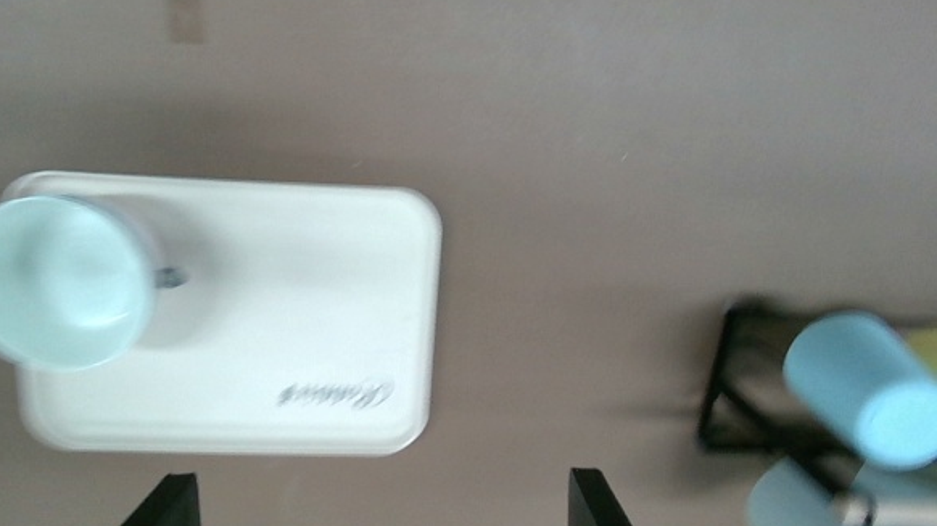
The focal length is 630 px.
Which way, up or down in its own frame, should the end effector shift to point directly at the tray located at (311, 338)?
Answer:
Down.
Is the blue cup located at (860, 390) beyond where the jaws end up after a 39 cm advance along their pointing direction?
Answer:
No.
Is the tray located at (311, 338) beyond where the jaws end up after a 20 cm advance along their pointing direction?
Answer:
Yes.
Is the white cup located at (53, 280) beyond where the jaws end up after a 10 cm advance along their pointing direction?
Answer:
Yes.
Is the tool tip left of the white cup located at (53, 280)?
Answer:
No.
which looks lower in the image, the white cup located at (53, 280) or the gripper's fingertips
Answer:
The gripper's fingertips.
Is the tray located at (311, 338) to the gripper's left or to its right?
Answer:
Left.
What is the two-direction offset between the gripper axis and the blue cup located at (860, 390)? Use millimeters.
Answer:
Right by 284 mm and down by 48 mm.
